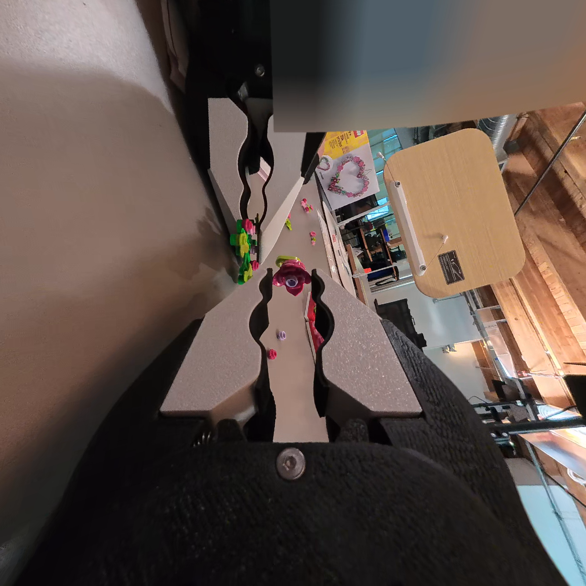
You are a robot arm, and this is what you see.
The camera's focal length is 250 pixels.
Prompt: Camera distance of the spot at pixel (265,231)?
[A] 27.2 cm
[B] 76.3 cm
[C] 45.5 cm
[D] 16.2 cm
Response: [D]

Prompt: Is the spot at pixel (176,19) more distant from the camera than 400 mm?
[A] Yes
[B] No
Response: [B]

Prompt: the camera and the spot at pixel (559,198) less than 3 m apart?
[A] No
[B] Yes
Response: [A]

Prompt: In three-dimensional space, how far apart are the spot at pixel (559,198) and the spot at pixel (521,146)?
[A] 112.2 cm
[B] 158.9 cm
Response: [A]

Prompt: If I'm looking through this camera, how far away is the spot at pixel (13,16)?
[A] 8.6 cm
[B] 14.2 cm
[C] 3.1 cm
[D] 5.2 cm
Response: [A]

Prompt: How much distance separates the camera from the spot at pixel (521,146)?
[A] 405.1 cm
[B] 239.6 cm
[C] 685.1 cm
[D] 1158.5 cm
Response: [A]

